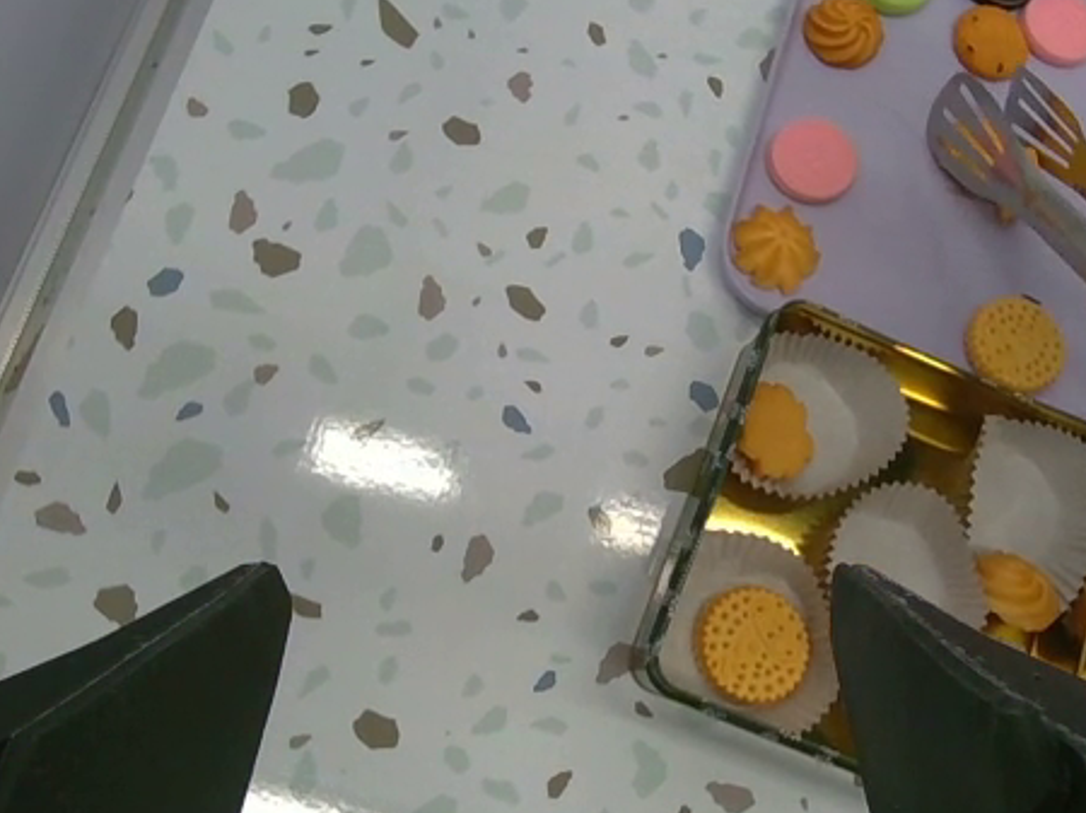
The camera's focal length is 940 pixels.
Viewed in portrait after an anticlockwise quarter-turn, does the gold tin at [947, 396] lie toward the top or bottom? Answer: top
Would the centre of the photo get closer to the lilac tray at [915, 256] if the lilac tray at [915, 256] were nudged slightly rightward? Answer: no
